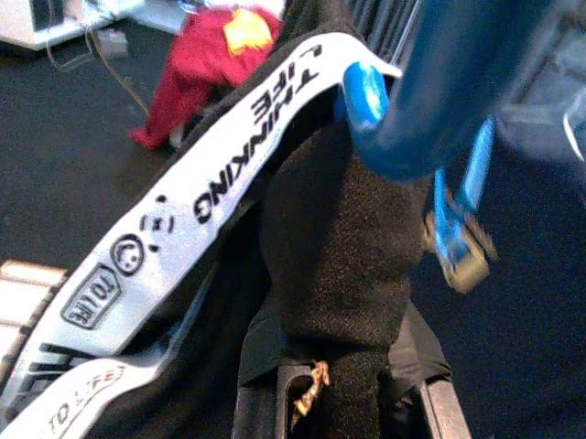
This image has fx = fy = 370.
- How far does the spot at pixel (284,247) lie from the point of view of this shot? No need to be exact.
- 7 cm.
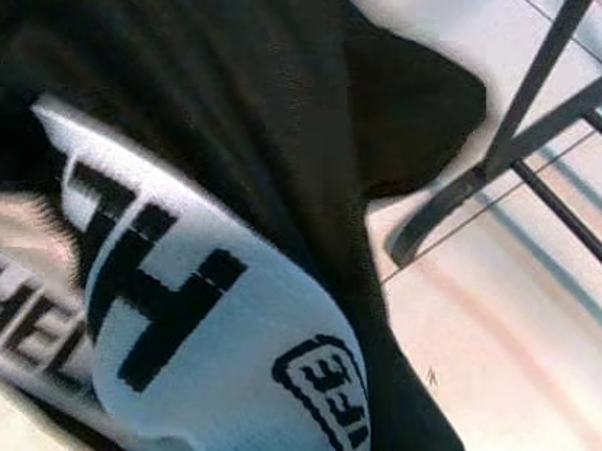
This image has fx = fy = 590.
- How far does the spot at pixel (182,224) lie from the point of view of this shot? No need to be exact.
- 7 cm.
